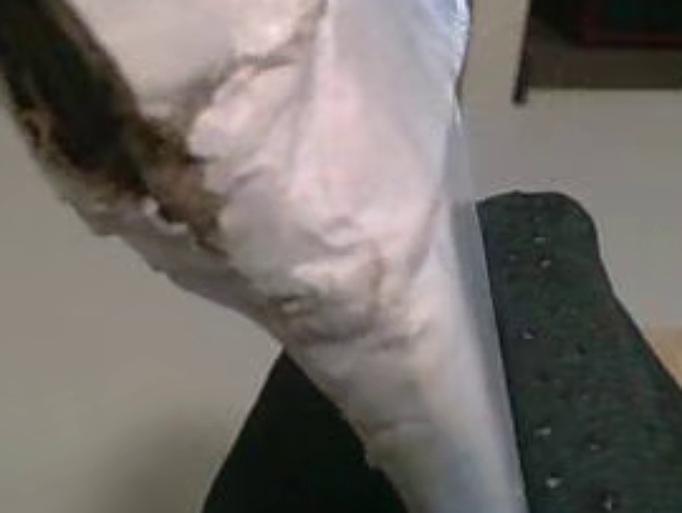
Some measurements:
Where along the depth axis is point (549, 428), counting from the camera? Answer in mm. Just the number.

63

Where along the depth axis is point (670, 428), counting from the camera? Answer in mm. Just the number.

63

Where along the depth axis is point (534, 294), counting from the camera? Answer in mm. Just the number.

71

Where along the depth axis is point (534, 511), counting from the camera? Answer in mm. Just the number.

60

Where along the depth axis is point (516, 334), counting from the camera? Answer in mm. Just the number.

68

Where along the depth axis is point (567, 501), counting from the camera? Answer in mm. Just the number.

60

